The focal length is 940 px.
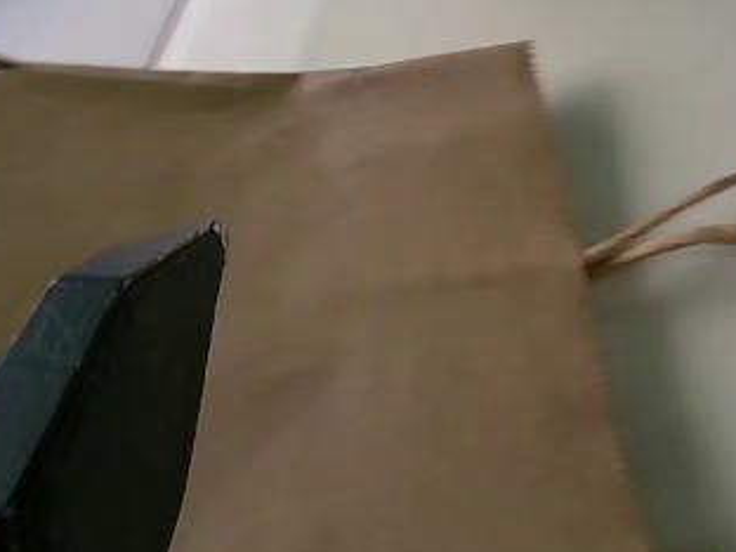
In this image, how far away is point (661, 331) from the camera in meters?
0.184

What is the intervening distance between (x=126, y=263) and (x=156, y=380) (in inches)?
0.44

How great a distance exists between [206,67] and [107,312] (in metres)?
0.214

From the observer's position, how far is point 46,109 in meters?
0.221

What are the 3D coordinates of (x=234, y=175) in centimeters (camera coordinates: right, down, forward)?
(-3.0, -2.3, 21.3)

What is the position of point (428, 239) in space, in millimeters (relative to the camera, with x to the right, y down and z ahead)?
(13, -8, 198)

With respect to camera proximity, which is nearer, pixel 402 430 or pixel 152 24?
pixel 402 430

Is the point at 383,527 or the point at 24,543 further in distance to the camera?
the point at 383,527

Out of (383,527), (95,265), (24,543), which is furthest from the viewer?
(383,527)

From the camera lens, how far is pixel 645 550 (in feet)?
0.509

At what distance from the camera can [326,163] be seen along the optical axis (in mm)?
213

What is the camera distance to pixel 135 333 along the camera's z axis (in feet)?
0.263

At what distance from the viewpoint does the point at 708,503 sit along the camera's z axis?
0.164 m

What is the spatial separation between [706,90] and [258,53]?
0.130m

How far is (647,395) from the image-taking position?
0.588ft

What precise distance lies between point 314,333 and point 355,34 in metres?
0.108

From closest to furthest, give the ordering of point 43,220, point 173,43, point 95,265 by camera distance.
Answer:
point 95,265 < point 43,220 < point 173,43

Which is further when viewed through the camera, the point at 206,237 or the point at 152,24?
the point at 152,24

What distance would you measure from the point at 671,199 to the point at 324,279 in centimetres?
7.6

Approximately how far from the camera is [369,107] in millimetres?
221

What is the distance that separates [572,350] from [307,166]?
0.074 meters

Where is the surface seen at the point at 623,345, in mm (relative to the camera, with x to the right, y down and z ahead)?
(51, 14, 186)

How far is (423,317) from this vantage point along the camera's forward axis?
7.41 inches
